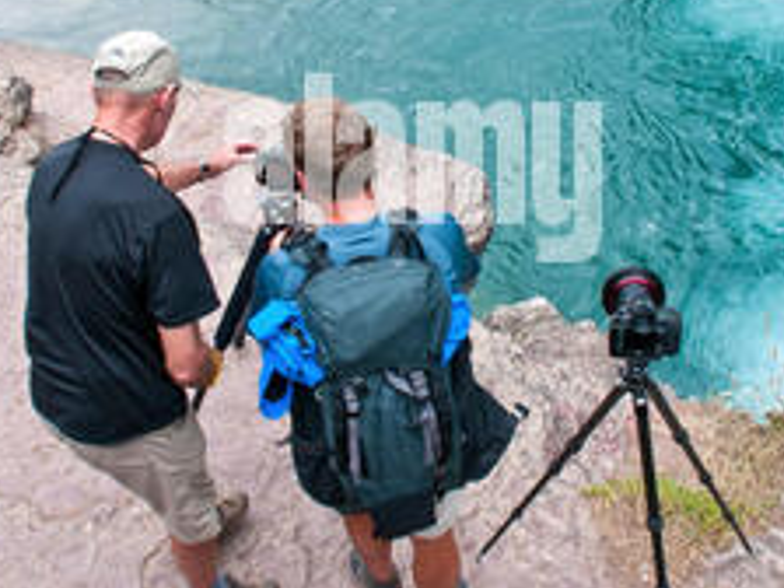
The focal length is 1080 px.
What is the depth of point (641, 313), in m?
2.93
